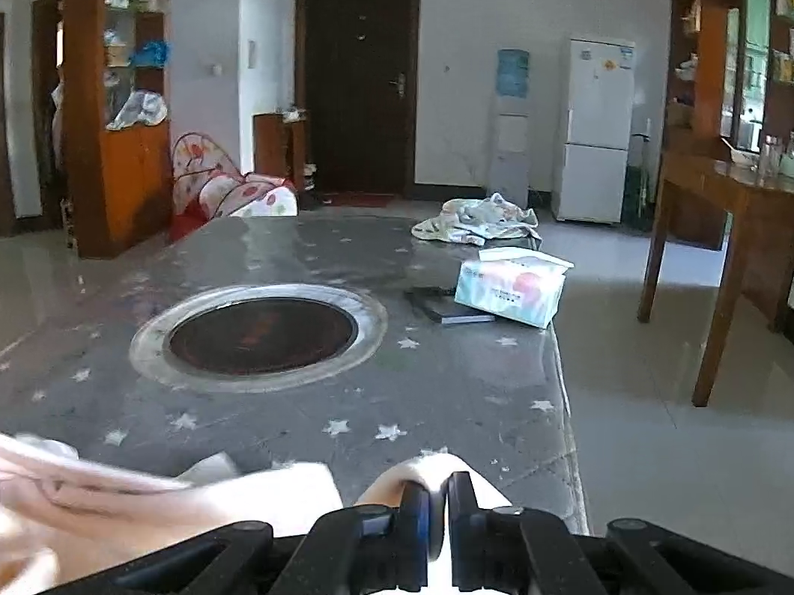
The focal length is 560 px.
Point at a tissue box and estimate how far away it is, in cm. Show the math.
Location: (508, 281)
Edge pixels: (462, 266), (560, 296)
Apparent size = sqrt((560 - 462)**2 + (296 - 266)**2) = 102 px
True size ~ 12.3 cm
Depth = focal length * true size / apparent size = 560 * 12.3 / 102 = 67.5 cm
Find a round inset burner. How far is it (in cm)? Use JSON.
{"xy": [230, 339], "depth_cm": 63.2}
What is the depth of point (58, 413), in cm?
45.9
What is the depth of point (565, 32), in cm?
381.0
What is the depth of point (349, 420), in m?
0.483
